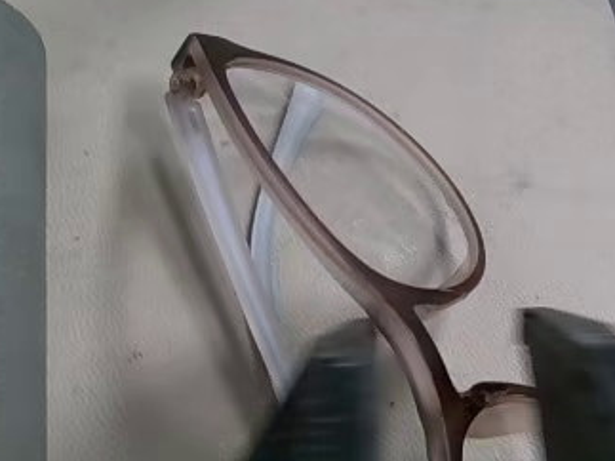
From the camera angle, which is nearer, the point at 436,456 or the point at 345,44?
the point at 436,456

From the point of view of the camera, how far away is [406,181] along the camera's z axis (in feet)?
0.47

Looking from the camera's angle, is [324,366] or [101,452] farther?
[101,452]

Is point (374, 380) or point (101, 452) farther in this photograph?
point (101, 452)

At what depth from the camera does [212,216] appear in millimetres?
128

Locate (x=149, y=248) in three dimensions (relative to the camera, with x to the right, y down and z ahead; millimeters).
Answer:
(-27, 3, 131)

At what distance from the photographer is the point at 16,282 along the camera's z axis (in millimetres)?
96

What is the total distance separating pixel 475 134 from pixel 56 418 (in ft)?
0.31

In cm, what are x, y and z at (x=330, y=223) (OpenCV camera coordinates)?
(0.4, -0.1, 13.5)

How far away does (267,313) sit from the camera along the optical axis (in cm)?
12.0

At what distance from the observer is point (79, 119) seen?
0.458 feet

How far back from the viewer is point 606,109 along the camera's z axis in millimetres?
161

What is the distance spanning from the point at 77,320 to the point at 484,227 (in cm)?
7.4

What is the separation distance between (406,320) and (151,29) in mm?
83

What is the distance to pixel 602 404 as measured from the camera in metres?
0.07

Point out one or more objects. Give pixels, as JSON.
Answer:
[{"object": "glasses", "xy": [332, 221]}]

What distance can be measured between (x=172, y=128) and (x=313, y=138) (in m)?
0.03

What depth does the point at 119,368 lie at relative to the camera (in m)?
0.12
